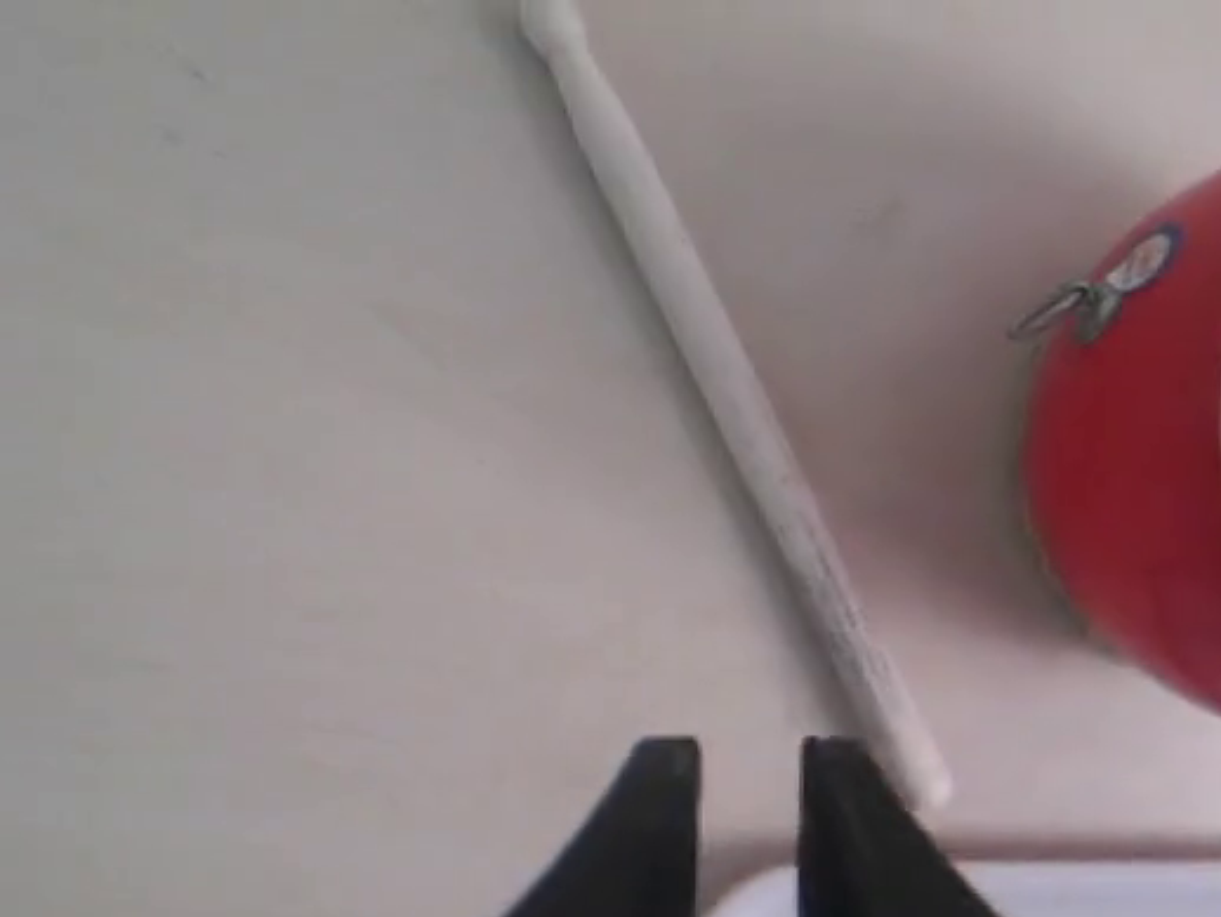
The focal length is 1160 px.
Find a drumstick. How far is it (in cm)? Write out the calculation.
Pixel: (616, 152)
Opposite edges: (709, 413), (762, 388)
Apparent size = sqrt((762 - 709)**2 + (413 - 388)**2) = 59 px
Physical size ~ 1.5 cm
Distance from the camera = focal length * physical size / apparent size = 1160 * 1.5 / 59 = 29.5 cm
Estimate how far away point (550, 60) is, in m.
0.288
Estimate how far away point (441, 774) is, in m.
0.273
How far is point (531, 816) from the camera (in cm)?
27.8
